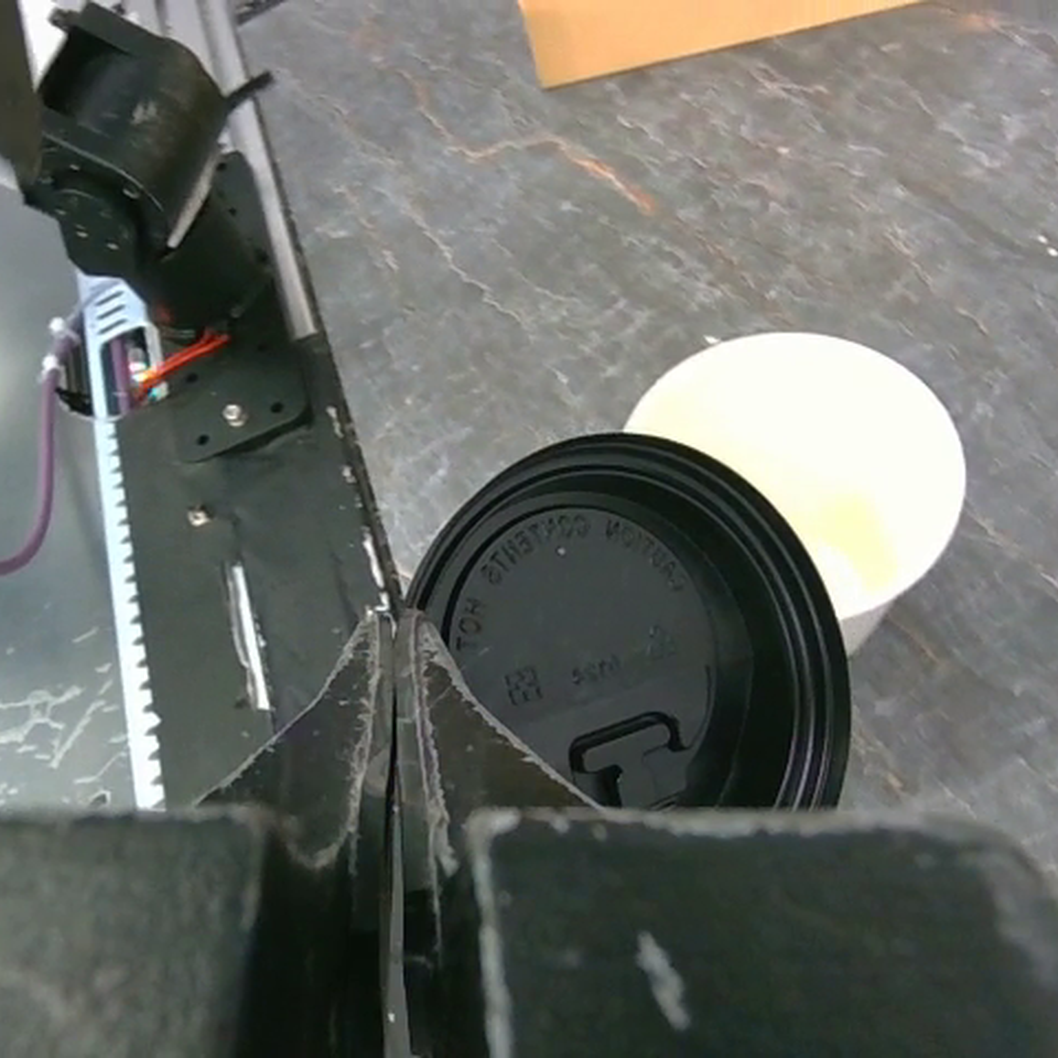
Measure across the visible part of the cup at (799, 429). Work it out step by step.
True size ≈ 8.4 cm
Edge pixels: (716, 346), (932, 563)
Size in pixels = √((932 - 716)² + (563 - 346)²) = 306 px
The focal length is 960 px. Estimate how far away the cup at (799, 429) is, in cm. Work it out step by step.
Distance = focal length · true size / size in pixels = 960 · 8.4 / 306 = 26.4 cm
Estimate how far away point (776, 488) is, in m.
0.265
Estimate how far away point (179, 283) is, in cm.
45.2
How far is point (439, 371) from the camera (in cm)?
44.6
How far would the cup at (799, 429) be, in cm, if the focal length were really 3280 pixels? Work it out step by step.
Distance = focal length · true size / size in pixels = 3280 · 8.4 / 306 = 90.0 cm
